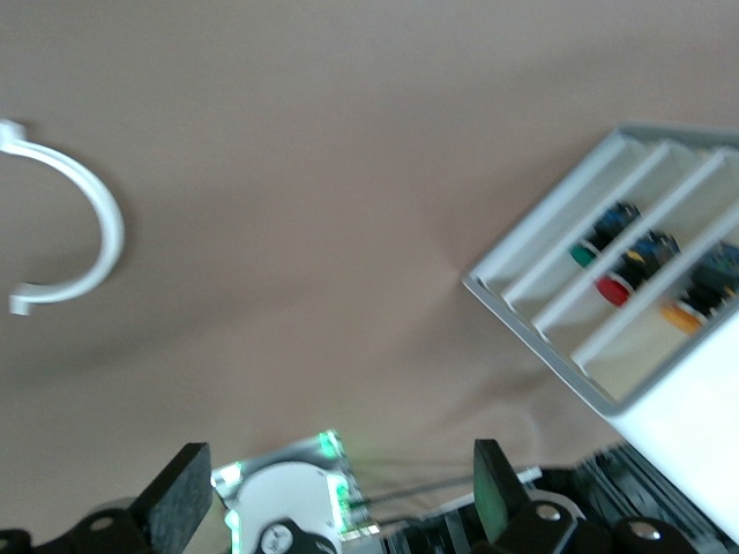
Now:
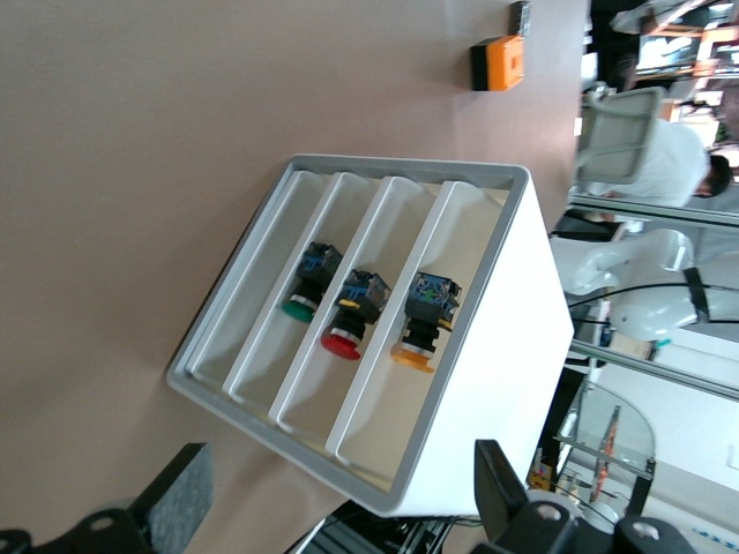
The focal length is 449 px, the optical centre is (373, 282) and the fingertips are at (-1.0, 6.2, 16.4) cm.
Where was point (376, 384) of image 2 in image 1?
[637, 331]
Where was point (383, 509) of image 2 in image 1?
[605, 414]
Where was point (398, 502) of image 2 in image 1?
[620, 414]
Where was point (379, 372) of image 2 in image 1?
[643, 321]
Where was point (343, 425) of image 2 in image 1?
[592, 347]
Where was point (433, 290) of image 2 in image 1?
[730, 262]
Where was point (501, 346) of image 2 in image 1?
out of view
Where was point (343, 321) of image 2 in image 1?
[625, 271]
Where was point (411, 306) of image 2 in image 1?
[700, 272]
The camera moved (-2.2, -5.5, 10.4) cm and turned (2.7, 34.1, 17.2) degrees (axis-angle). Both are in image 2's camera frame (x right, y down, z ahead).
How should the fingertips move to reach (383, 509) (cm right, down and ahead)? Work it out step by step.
Match in image 1: (605, 414)
Lens distortion: small
With the camera's turn undone = (605, 414) rotated by (-2.7, -34.1, -17.2) degrees = (352, 391)
Disparity in y = 391 − 509 = -118 px
Pixels from centre = 391 − 282 = 109 px
Depth = (focal length × move down − pixels from centre × move ahead) ÷ disparity = (449 × (-5.5) − 109 × 10.4) ÷ (-118) = (-2469.5 − 1133.6) ÷ (-118) = -3603.1 ÷ (-118) = 30.5 cm
Right of the camera ≈ 0.7 cm
Down from the camera ≈ 15.6 cm
Offset = (right, down, depth) − fingertips = (0.7, 15.6, 30.5) − (-1.0, 6.2, 16.4) = (1.7, 9.4, 14.1) cm
Between the fingers? no
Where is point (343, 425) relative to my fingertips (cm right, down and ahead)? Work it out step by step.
Match in image 1: (592, 347)
Lens distortion: small
With the camera's turn undone = (592, 347) rotated by (-2.7, -34.1, -17.2) degrees = (325, 338)
Disparity in y = 338 − 425 = -87 px
Pixels from centre = 338 − 282 = 56 px
Depth = (focal length × move down − pixels from centre × move ahead) ÷ disparity = (449 × (-5.5) − 56 × 10.4) ÷ (-87) = (-2469.5 − 582.4) ÷ (-87) = -3051.9 ÷ (-87) = 35.1 cm
Right of the camera = (x − centre x) × depth ÷ focal length = (343 − 373) × 35.1 ÷ 449 = -2.3 cm
Down from the camera = (y − centre y) × depth ÷ focal length = (425 − 282) × 35.1 ÷ 449 = 11.2 cm
Offset = (right, down, depth) − fingertips = (-2.3, 11.2, 35.1) − (-1.0, 6.2, 16.4) = (-1.3, 5.0, 18.7) cm
Between the fingers? no
